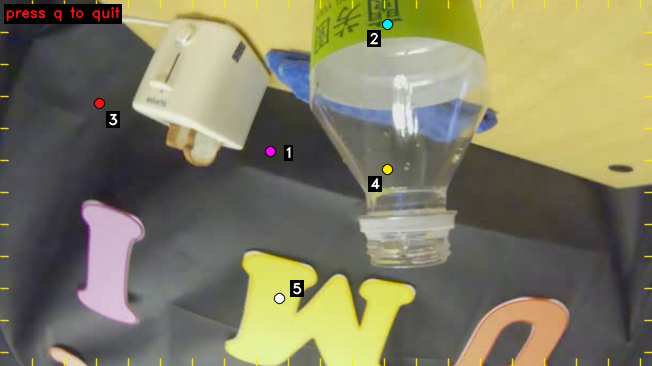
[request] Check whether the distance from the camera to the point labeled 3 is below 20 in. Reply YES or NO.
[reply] NO
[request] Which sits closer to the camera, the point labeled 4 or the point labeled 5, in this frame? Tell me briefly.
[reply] That would be the point labeled 4.
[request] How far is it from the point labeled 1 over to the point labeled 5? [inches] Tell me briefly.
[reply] The distance is about 13.7 in.
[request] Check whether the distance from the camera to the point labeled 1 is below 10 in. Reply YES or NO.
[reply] NO
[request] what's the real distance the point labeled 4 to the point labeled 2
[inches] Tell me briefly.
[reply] Somewhere around 1.9 in.
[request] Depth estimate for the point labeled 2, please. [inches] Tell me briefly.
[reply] I'd estimate 3.4 in.
